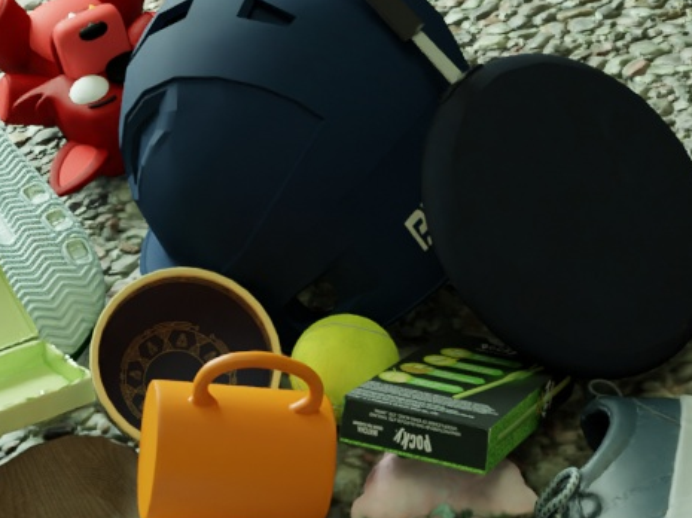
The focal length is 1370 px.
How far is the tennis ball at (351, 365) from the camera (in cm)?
80.2
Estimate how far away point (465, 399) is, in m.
0.736
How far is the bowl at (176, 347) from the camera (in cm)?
82.3
